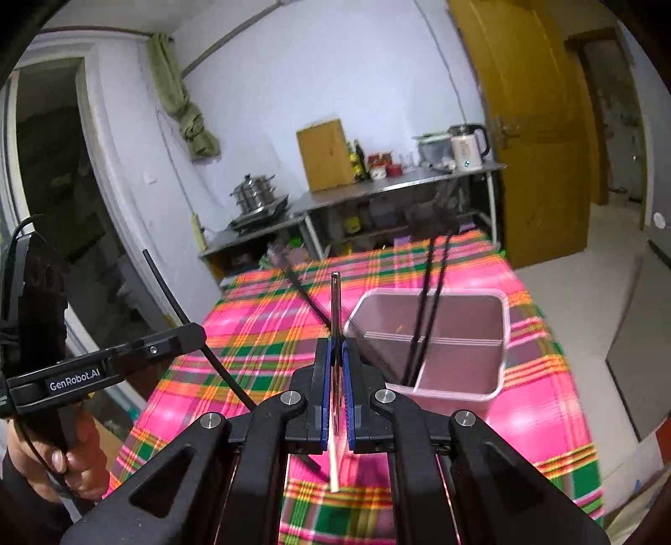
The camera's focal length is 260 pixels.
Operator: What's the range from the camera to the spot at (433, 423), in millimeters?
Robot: Its depth is about 68 millimeters.
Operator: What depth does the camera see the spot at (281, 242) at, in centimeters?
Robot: The spot at (281, 242) sits about 147.8 centimeters away.
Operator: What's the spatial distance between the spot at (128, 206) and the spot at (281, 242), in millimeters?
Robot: Roughly 939 millimeters.
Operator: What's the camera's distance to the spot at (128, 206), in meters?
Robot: That's 1.027 meters.
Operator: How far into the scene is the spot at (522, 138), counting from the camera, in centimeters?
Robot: Approximately 97.9 centimeters.
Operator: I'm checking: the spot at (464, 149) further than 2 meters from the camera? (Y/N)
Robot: N.
